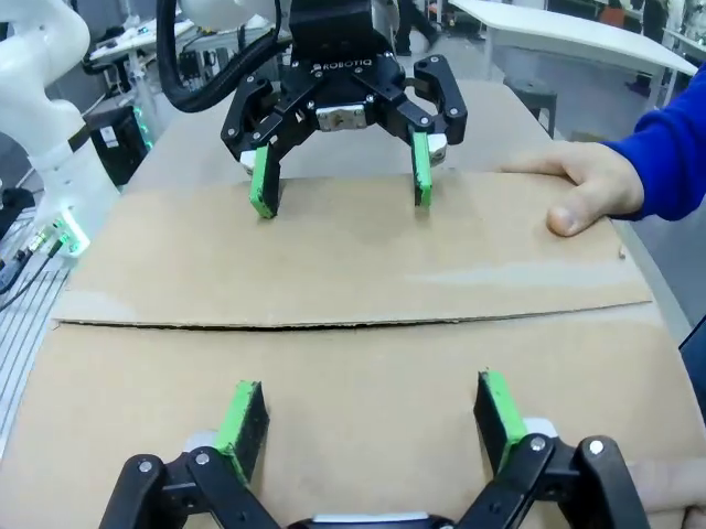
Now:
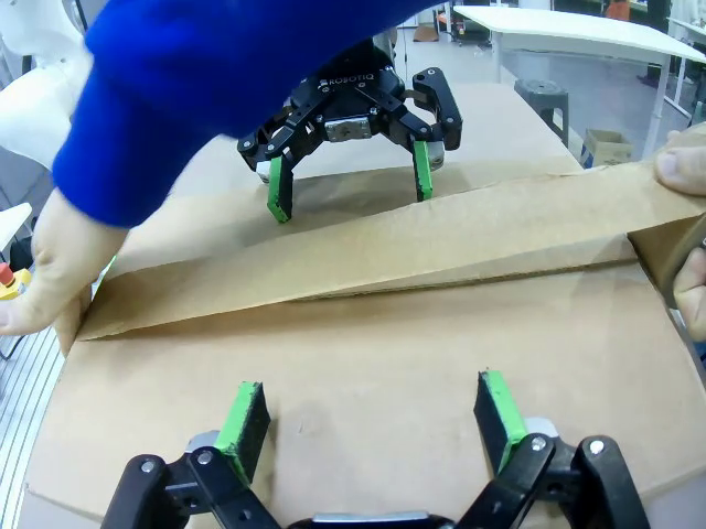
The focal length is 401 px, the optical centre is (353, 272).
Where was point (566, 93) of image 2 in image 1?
[555, 94]
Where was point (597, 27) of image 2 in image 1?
[591, 31]
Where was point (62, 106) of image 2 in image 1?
[40, 77]
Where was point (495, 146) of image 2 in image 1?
[489, 145]
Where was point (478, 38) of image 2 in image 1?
[467, 30]
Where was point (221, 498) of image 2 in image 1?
on the gripper
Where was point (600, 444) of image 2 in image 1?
on the gripper
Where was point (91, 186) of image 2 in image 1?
moved
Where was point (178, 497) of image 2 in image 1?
on the gripper
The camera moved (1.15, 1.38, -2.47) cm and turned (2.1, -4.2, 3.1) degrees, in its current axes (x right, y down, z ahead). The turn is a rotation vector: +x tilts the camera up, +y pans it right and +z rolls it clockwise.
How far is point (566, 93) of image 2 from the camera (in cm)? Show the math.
In image 1: (555, 94)
Lens distortion: too large to triangulate
Depth ≈ 173.7 cm
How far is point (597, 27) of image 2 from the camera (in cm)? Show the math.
In image 1: (591, 31)
Lens distortion: too large to triangulate
Depth ≈ 118.2 cm
